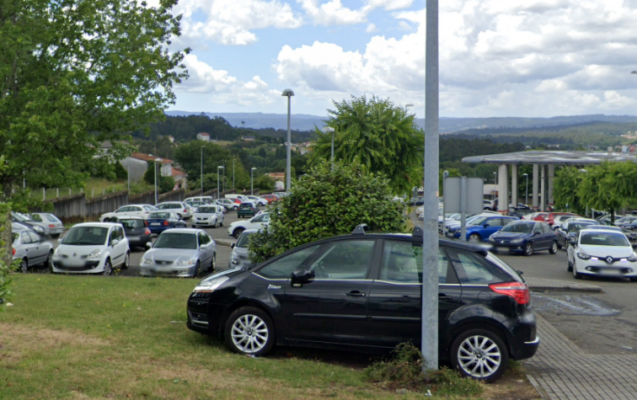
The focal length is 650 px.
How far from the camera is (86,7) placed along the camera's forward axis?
1589 cm

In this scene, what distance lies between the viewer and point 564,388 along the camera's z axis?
23.4ft

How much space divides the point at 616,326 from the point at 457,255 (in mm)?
5939

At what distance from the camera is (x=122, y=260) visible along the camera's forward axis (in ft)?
63.0

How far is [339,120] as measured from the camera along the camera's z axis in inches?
1195

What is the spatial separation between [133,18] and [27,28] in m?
3.03

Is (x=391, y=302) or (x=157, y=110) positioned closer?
(x=391, y=302)

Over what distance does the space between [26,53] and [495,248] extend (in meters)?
20.8

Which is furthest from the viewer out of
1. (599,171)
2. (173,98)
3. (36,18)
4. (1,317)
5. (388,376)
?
(599,171)

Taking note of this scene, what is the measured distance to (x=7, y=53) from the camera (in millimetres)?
14562

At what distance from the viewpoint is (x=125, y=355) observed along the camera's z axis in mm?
7535

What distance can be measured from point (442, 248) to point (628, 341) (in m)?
4.75

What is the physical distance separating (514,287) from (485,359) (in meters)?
0.89

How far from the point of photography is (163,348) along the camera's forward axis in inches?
316

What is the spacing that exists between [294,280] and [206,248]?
11431 millimetres

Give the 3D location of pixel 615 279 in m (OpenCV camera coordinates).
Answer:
(9.45, 2.52, 20.52)

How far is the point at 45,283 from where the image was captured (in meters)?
13.9

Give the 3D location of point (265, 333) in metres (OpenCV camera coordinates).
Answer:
(-0.65, 1.65, 7.93)

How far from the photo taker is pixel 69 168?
16031mm

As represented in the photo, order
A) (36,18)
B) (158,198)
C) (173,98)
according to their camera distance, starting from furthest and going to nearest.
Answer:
1. (158,198)
2. (173,98)
3. (36,18)

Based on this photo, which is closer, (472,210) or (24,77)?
(472,210)

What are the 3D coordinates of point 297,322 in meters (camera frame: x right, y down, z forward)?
(-0.26, 1.50, 7.86)

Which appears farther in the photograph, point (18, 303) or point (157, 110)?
point (157, 110)
